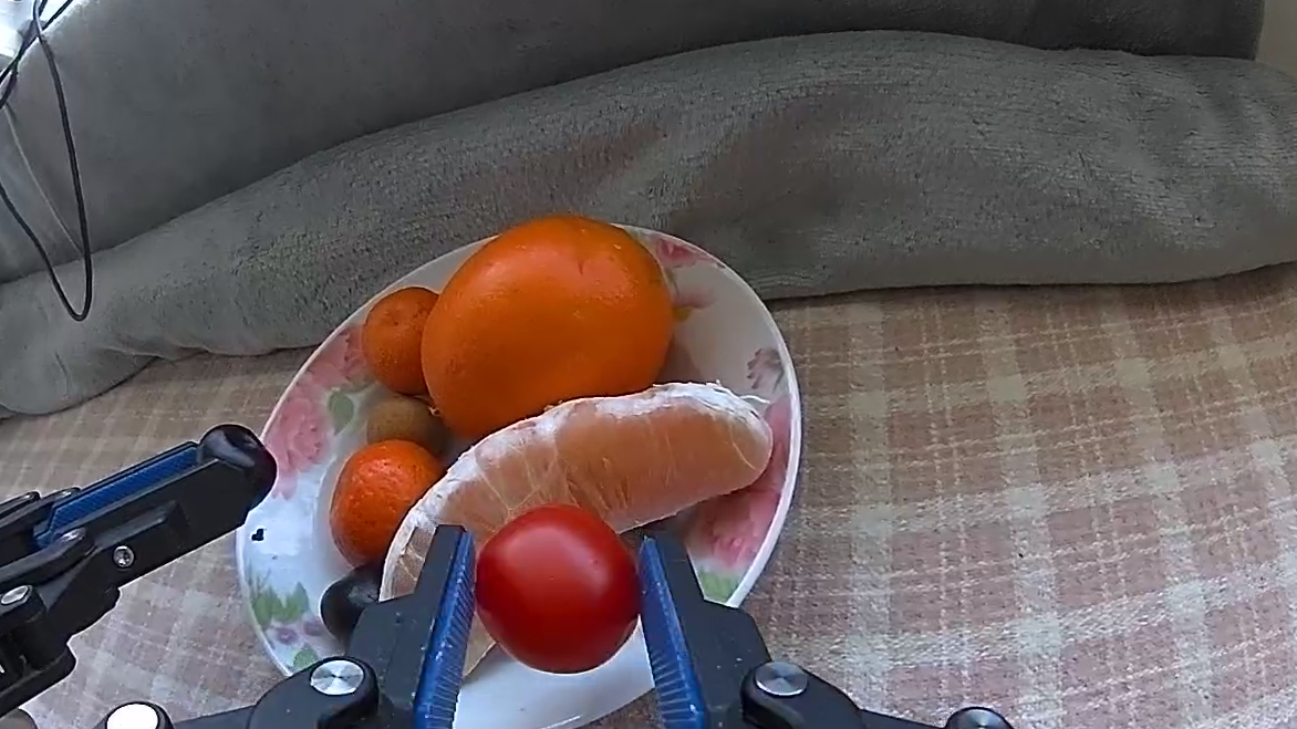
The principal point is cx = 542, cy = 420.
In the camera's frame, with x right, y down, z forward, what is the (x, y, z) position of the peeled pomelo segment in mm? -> (12, 18, 154)
